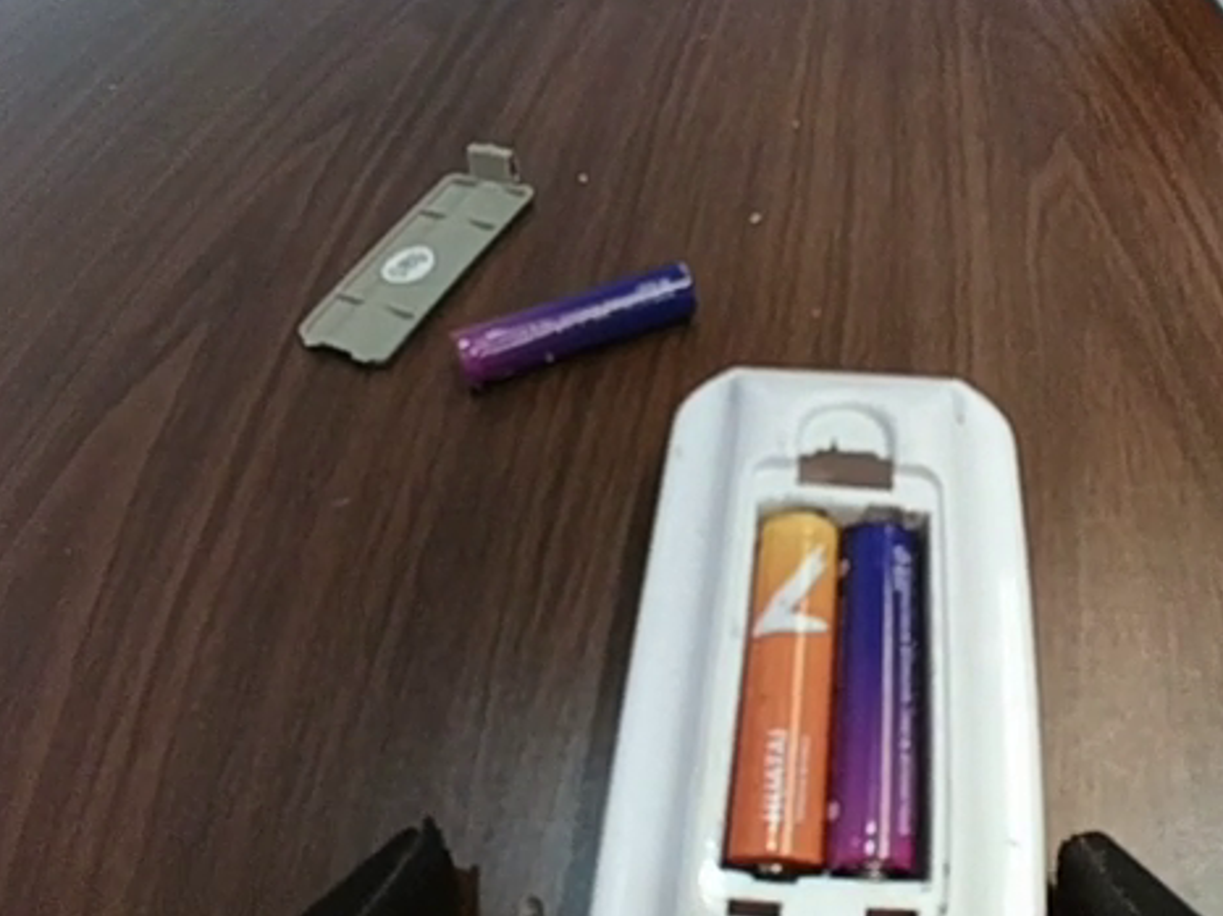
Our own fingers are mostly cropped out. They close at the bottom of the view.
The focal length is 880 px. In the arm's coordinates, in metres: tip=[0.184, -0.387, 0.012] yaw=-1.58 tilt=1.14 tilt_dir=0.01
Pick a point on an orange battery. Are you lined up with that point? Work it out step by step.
Orange battery: at (786, 691)
Where the gripper would land if lowered vertically: (754, 885)
Offset right in the picture ≈ 0.004 m
Offset up in the picture ≈ 0.019 m
Picture right, in the arm's axes = (cos(yaw), sin(yaw)) = (cos(-1.58), sin(-1.58)) = (-0.009, -1.000)
Picture up, in the arm's axes = (-sin(yaw), cos(yaw)) = (1.000, -0.009)
Move = offset right × picture right + offset up × picture up = 0.004 × (-0.009, -1.000) + 0.019 × (1.000, -0.009) = (0.019, -0.004) m
Target = tip + move = (0.184, -0.387) + (0.019, -0.004) = (0.203, -0.391) m
Distance to move = √(0.019² + (-0.004)²) = 0.019 m
Lined up (within 0.02 m)? 0.019 < 0.02, so yes
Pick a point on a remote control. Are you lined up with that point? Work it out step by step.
Remote control: at (985, 639)
Where the gripper would land if lowered vertically: (754, 885)
Offset right in the picture ≈ 0.027 m
Offset up in the picture ≈ 0.025 m
Picture right, in the arm's axes = (cos(yaw), sin(yaw)) = (cos(-1.58), sin(-1.58)) = (-0.009, -1.000)
Picture up, in the arm's axes = (-sin(yaw), cos(yaw)) = (1.000, -0.009)
Move = offset right × picture right + offset up × picture up = 0.027 × (-0.009, -1.000) + 0.025 × (1.000, -0.009) = (0.025, -0.027) m
Target = tip + move = (0.184, -0.387) + (0.025, -0.027) = (0.209, -0.414) m
Distance to move = √(0.025² + (-0.027)²) = 0.037 m
Lined up (within 0.02 m)? 0.037 ≥ 0.02, so no
